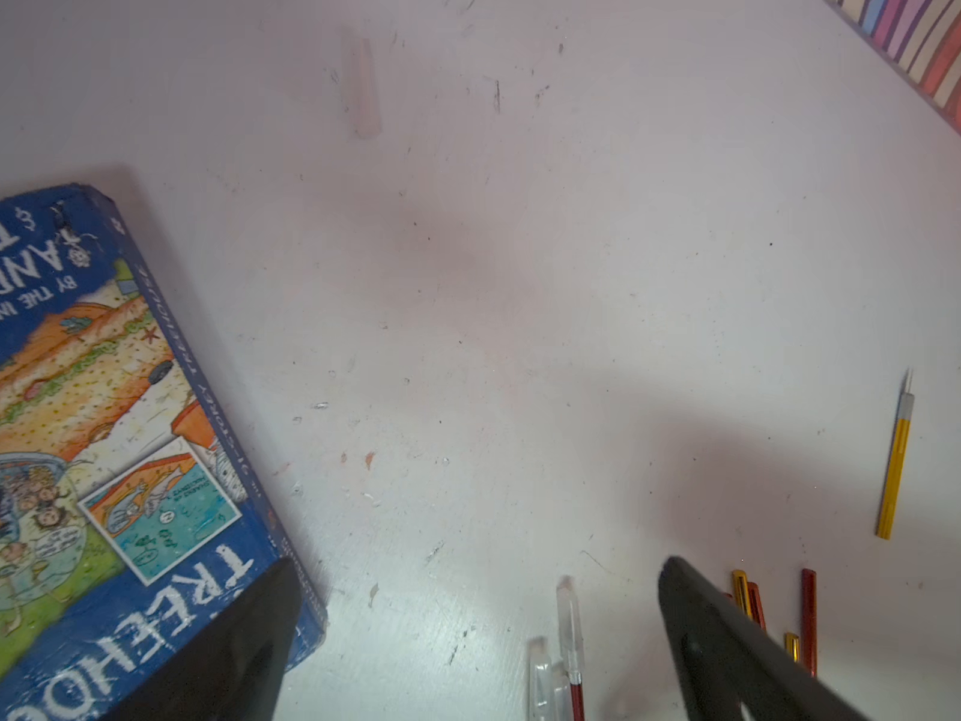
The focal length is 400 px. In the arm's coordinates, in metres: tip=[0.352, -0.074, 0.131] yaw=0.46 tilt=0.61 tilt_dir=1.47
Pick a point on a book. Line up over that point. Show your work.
Book: at (54, 437)
Where the gripper would land: (397, 468)
Gap right in the picture ≈ -0.123 m
Gap up in the picture ≈ 0.026 m
Picture right, in the arm's axes = (cos(yaw), sin(yaw)) = (cos(0.46), sin(0.46)) = (0.896, 0.444)
Picture up, in the arm's axes = (-sin(yaw), cos(yaw)) = (-0.444, 0.896)
Move = gap right * picture right + gap up * picture up = -0.123 * (0.896, 0.444) + 0.026 * (-0.444, 0.896) = (-0.122, -0.031) m
New position = tip + move = (0.352, -0.074) + (-0.122, -0.031) = (0.230, -0.105) m
Distance to move = sqrt((-0.122)^2 + (-0.031)^2) = 0.126 m
Lined up before the move (within 0.02 m)? 0.126 >= 0.02, so no
